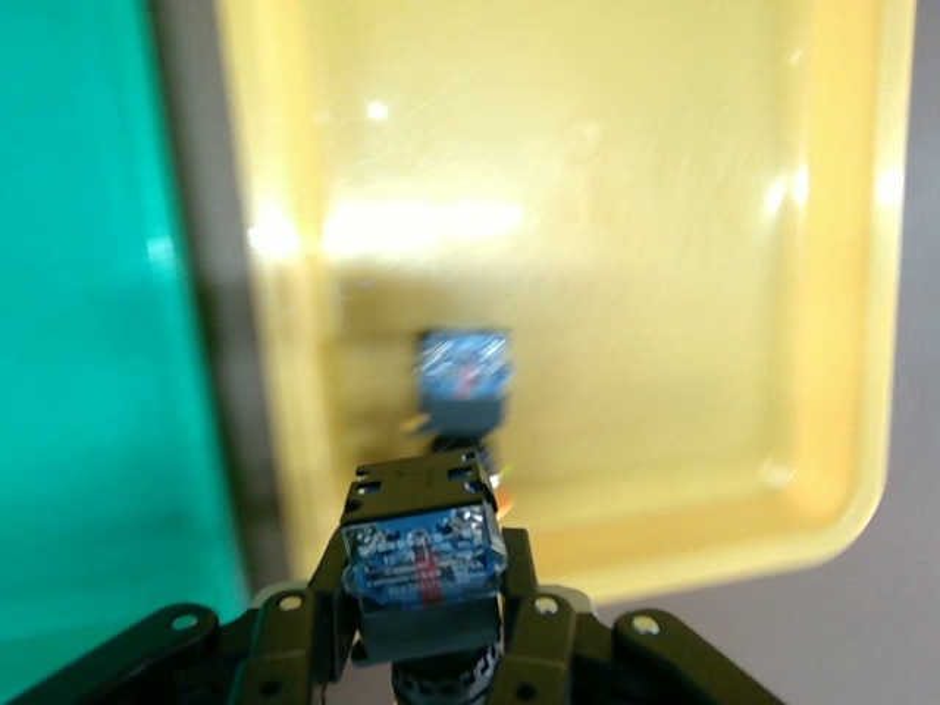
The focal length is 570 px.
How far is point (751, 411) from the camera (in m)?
0.28
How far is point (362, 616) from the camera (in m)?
0.12
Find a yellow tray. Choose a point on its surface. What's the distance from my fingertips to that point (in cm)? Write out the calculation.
Where the fingertips would meet: at (436, 561), depth ≈ 16.4 cm
Yellow tray: at (654, 190), depth ≈ 25.2 cm
Forward = object depth - fingertip depth = 25.2 - 16.4 = 8.8 cm
Right of the fingertips ≈ 9.1 cm
Down from the fingertips ≈ -13.3 cm
Straight-line distance = √(forward² + right² + down²) = √(8.8² + 9.1² + (-13.3)²) = 18.4 cm
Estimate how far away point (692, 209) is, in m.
0.26
